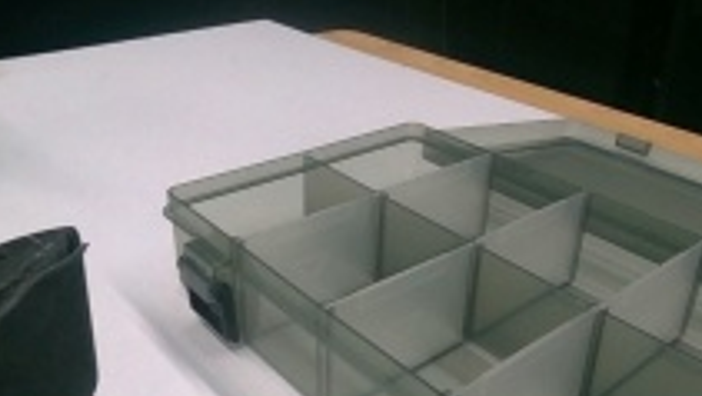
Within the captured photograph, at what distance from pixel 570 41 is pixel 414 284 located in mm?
1354

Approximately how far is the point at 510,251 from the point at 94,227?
184mm

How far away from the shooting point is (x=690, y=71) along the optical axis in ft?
4.753

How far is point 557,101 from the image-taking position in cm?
55.4

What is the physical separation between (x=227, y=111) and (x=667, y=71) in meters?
1.206

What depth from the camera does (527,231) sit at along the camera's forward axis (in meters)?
0.255

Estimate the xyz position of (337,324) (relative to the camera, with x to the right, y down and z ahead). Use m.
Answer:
(-0.003, 0.034, 0.195)

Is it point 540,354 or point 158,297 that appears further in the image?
point 158,297

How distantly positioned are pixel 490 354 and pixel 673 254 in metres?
0.075

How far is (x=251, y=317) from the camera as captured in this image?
0.239 metres

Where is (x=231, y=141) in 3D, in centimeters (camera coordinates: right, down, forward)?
(-6.9, -3.2, 42.0)

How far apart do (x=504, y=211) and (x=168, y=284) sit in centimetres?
14.3

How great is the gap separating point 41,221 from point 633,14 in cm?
132.9

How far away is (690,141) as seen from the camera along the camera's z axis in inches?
18.78

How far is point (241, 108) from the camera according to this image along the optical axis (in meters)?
0.470

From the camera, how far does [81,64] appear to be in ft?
1.764

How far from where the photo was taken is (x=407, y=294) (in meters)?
0.225

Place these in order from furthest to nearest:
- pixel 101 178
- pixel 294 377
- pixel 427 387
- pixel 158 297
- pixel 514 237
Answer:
pixel 101 178 > pixel 158 297 > pixel 514 237 > pixel 294 377 > pixel 427 387

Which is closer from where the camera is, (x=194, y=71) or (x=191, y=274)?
(x=191, y=274)

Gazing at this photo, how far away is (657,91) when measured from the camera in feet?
4.734

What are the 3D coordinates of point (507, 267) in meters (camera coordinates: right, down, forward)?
(0.050, 0.022, 0.229)

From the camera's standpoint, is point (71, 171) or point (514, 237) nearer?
point (514, 237)

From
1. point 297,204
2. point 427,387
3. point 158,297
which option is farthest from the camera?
point 297,204
